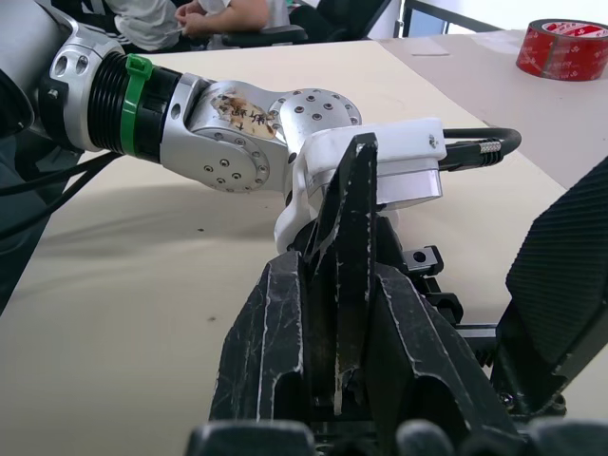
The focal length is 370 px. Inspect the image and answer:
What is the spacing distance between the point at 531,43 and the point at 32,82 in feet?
1.85

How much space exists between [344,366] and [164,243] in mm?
206

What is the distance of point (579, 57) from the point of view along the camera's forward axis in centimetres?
46.7

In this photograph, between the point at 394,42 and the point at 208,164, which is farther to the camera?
the point at 394,42

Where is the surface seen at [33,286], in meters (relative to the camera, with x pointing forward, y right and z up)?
(0.227, -0.169, -0.039)

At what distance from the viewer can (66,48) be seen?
19.5cm

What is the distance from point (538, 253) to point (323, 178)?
7.2cm

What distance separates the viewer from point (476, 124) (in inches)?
15.31

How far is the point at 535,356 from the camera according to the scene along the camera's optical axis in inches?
4.02

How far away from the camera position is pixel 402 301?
0.07 m

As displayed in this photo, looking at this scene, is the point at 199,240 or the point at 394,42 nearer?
the point at 199,240

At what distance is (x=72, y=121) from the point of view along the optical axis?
0.20 meters

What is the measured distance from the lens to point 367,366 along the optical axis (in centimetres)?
7.7

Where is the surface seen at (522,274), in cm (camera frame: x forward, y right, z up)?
(9.9, 5.7, -1.4)

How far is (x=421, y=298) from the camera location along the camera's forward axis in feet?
0.24

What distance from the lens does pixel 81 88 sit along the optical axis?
19.6 centimetres

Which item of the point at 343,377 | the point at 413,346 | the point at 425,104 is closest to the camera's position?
the point at 413,346

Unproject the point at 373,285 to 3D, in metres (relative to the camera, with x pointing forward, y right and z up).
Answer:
(0.073, 0.013, -0.012)

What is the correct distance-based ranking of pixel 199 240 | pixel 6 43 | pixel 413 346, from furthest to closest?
pixel 199 240, pixel 6 43, pixel 413 346

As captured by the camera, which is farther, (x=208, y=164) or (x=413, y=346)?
(x=208, y=164)

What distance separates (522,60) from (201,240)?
1.678ft

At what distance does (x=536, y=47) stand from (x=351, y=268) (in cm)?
56.7

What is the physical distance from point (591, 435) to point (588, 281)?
0.133 feet
